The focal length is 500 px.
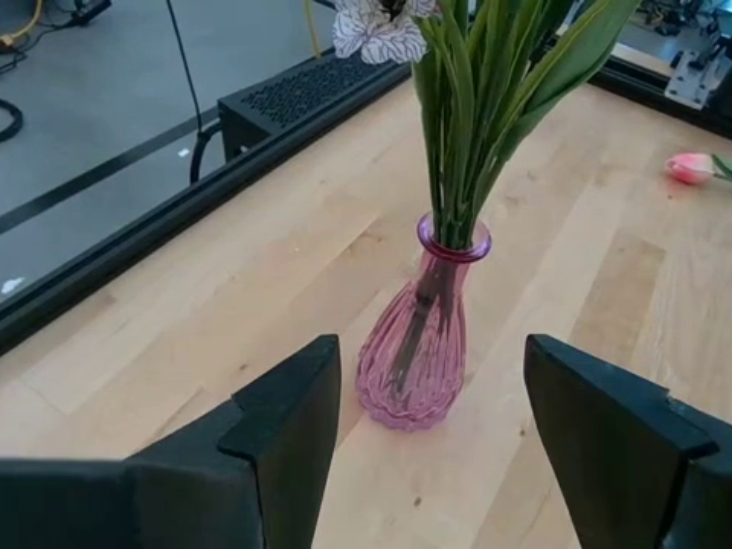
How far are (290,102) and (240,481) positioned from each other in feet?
3.615

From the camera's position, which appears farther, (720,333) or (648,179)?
(648,179)

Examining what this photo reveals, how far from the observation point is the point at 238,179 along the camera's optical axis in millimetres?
456

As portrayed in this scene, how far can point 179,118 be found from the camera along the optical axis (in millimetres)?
2109

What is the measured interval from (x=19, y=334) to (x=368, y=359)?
236 millimetres

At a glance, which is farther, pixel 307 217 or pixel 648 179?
pixel 648 179

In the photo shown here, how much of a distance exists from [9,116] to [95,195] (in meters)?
0.626

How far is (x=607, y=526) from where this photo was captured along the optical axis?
7.3 cm

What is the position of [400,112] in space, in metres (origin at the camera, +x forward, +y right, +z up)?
(0.585, 0.041, 0.192)

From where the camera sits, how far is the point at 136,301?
14.56 inches

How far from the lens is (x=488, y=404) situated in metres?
0.338

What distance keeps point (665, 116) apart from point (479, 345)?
49.9 centimetres

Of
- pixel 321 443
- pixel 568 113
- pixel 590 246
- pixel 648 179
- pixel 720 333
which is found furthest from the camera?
pixel 568 113

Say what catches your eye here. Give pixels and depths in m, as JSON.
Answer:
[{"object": "small pink vase", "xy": [423, 343], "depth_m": 0.276}]

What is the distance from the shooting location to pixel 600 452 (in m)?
0.074

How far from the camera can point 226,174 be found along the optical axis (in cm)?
44.9

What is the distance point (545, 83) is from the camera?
0.595 feet

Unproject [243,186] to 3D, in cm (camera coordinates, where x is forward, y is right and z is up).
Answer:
(46.3, -11.3, 8.1)
